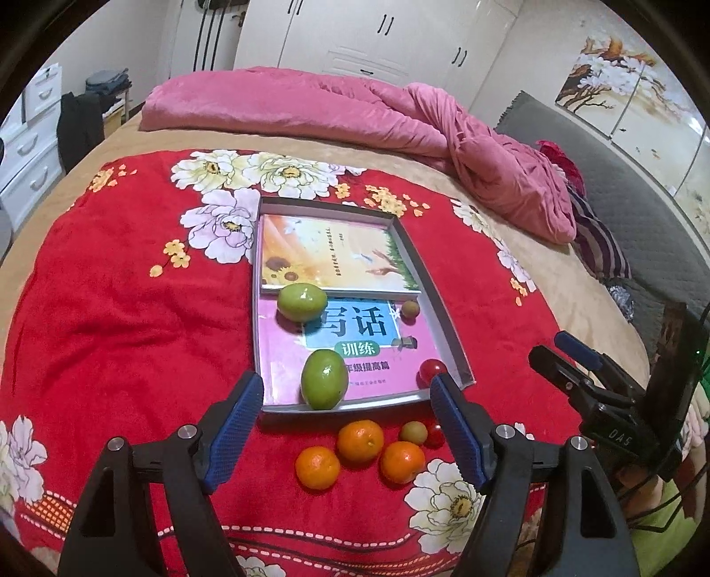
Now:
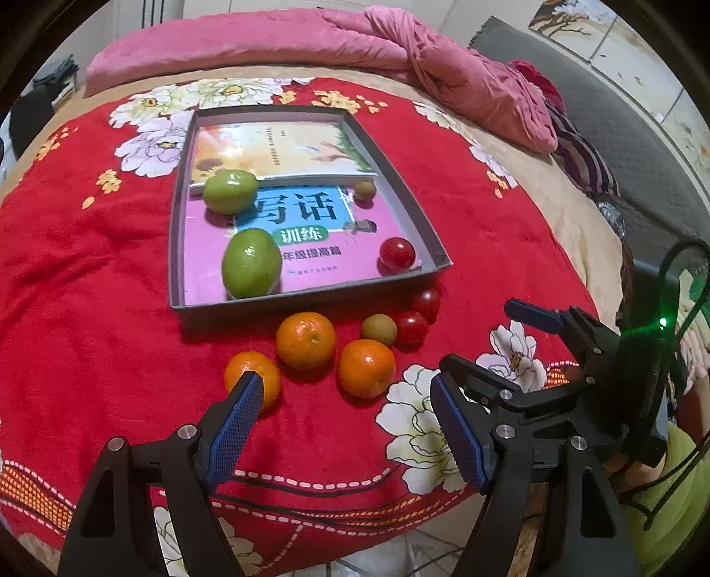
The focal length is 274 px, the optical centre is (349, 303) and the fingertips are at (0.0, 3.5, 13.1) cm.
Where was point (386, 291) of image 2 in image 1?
[422, 404]
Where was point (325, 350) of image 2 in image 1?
[376, 450]
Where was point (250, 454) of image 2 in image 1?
[308, 519]
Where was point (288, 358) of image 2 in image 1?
[347, 454]
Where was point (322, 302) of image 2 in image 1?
[374, 411]
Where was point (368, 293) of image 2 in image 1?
[408, 406]
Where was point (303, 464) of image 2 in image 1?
[347, 528]
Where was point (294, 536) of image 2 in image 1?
out of view
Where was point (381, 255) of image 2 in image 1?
[420, 372]
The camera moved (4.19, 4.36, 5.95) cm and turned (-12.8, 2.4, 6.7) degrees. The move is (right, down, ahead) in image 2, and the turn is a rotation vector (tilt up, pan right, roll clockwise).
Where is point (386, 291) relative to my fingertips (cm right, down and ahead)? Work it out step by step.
In image 1: (422, 404)
Lens distortion: too large to triangulate
Depth ≈ 22.5 cm
Right of the camera = (x - centre x) * depth / focal length = (386 - 349) * 22.5 / 274 = 3.0 cm
Down from the camera = (y - centre y) * depth / focal length = (291 - 303) * 22.5 / 274 = -1.0 cm
From the fingertips = (right, down, depth) - fingertips = (3.0, -1.0, 22.5) - (0.0, 3.5, 13.1) = (3.0, -4.5, 9.4) cm
Between the fingers? no
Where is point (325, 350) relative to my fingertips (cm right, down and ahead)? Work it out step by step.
In image 1: (376, 450)
Lens distortion: too large to triangulate
Depth ≈ 17.9 cm
Right of the camera = (x - centre x) * depth / focal length = (325 - 349) * 17.9 / 274 = -1.6 cm
Down from the camera = (y - centre y) * depth / focal length = (350 - 303) * 17.9 / 274 = 3.1 cm
From the fingertips = (right, down, depth) - fingertips = (-1.6, 3.1, 17.9) - (0.0, 3.5, 13.1) = (-1.6, -0.4, 4.8) cm
Between the fingers? no
